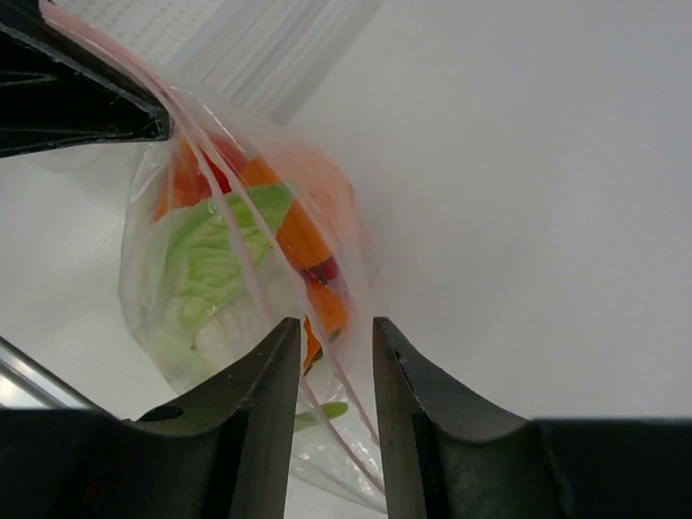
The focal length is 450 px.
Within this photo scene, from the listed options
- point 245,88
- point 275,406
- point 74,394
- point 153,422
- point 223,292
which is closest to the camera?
point 153,422

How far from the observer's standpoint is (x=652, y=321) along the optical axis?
0.43 metres

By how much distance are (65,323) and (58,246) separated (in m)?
0.07

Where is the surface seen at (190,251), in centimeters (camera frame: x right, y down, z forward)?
(-6.9, -0.4, 20.1)

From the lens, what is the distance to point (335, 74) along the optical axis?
18.15 inches

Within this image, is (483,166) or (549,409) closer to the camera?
(549,409)

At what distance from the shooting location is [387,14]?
0.47 metres

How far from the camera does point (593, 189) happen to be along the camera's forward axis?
45.4 centimetres

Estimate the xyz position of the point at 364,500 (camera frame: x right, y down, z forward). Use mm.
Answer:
(16, 215, 398)

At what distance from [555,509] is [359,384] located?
39.4 centimetres

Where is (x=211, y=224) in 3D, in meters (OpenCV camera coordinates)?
(-0.059, -0.015, 0.197)

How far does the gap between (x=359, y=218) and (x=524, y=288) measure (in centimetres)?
17.3

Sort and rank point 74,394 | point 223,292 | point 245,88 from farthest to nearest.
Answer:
point 245,88, point 74,394, point 223,292

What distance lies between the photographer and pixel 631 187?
457 millimetres

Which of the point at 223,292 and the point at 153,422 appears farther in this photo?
the point at 223,292

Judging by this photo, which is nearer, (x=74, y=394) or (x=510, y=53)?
(x=74, y=394)

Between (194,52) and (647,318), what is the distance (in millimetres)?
522

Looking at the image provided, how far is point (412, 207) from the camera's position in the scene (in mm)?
442

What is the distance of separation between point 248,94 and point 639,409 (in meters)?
0.49

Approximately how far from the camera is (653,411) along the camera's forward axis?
42.1 cm

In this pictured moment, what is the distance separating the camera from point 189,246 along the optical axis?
0.20m

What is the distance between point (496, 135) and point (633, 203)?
0.510ft

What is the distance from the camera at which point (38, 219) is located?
42.3 centimetres
